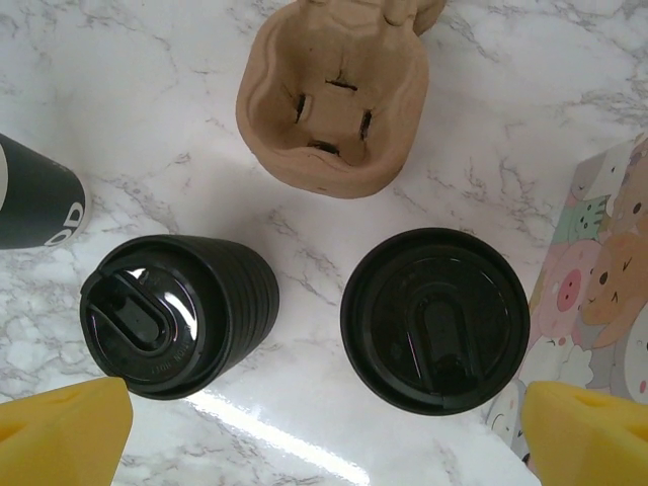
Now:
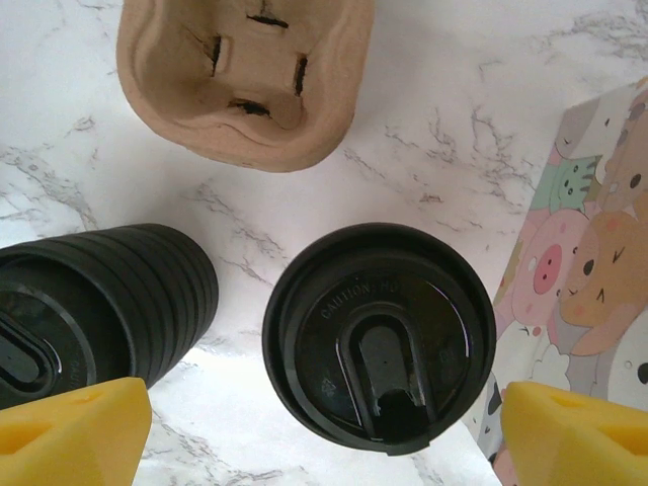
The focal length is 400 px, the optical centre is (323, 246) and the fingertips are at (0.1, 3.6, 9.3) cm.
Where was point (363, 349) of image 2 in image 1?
[426, 319]
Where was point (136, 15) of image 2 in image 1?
[254, 75]
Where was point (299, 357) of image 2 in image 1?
[373, 323]
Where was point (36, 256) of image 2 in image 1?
[167, 244]
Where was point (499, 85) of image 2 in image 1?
[522, 142]
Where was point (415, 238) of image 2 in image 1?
[465, 239]
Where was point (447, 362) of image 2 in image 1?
[491, 335]
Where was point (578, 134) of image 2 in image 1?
[590, 180]
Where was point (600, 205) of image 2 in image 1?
[611, 230]
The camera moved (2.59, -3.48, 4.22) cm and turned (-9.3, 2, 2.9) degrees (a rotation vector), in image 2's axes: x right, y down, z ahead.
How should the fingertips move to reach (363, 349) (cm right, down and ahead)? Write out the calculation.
Same point in image 1: (426, 319)
Lens distortion: small
Without the rotation = (426, 319) rotated by (9.3, -2, -2.9) degrees = (412, 248)
Shift in y = 248 − 349 = -101 px
Pixels from centre = 248 − 246 = 2 px
Depth = (focal length × move down − pixels from centre × move ahead) ÷ shift = (400 × (-3.48) − 2 × 4.22) ÷ (-101) = (-1392 − 8.44) ÷ (-101) = -1400.44 ÷ (-101) = 13.9 cm
Right of the camera = (x − centre x) × depth ÷ focal length = (363 − 323) × 13.9 ÷ 400 = 1.4 cm
Down from the camera = (y − centre y) × depth ÷ focal length = (349 − 246) × 13.9 ÷ 400 = 3.6 cm
Offset = (right, down, depth) − fingertips = (1.4, 3.6, 13.9) − (0.1, 3.6, 9.3) = (1.3, 0.0, 4.6) cm
If I closed now, would that point be between the fingertips? no
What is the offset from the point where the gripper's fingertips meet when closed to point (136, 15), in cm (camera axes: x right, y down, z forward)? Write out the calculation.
Same point in image 1: (254, 75)
Lens distortion: small
Without the rotation = (254, 75) rotated by (9.3, -2, -2.9) degrees = (221, -5)
Shift in x = 221 − 136 = 85 px
Pixels from centre = 221 − 323 = -102 px
Depth = (focal length × move right − pixels from centre × move ahead) ÷ shift = (400 × 2.59 − (-102) × 4.22) ÷ 85 = (1036 − (-430.44)) ÷ 85 = 1466.44 ÷ 85 = 17.3 cm
Right of the camera ≈ -8.2 cm
Down from the camera ≈ -10.1 cm
Offset = (right, down, depth) − fingertips = (-8.2, -10.1, 17.3) − (0.1, 3.6, 9.3) = (-8.3, -13.7, 8.0) cm
If I closed now, would that point be between the fingertips? no
